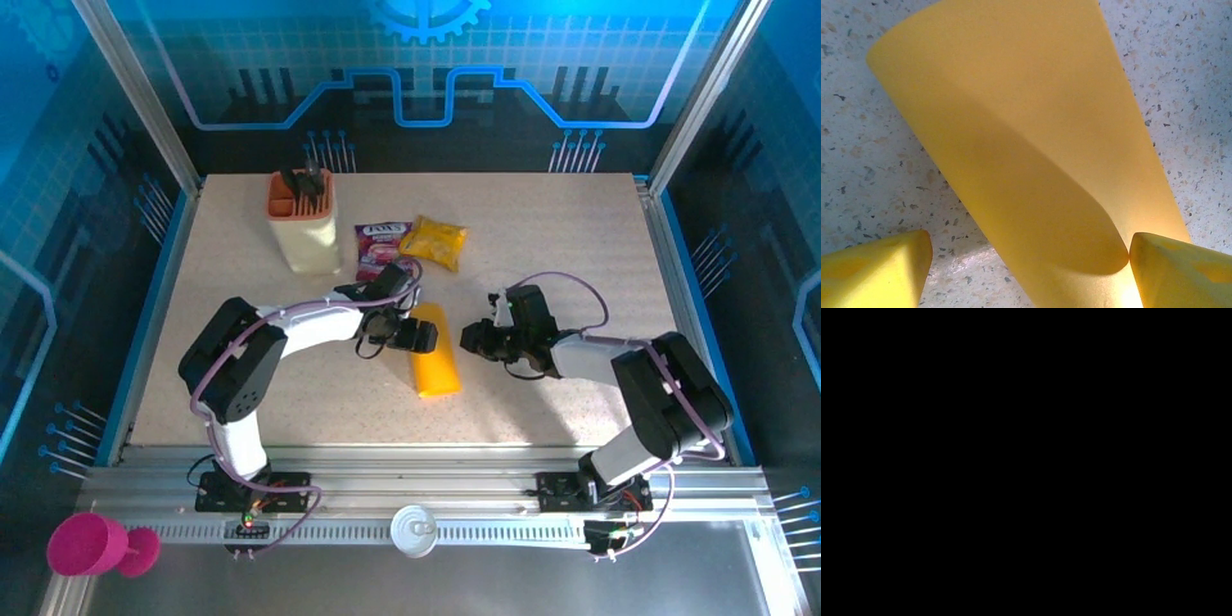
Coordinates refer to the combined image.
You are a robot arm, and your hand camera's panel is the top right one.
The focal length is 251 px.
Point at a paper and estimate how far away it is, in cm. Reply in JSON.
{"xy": [1026, 141], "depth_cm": 9.4}
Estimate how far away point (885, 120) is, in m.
0.09
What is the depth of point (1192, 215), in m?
0.14
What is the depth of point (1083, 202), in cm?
9.9
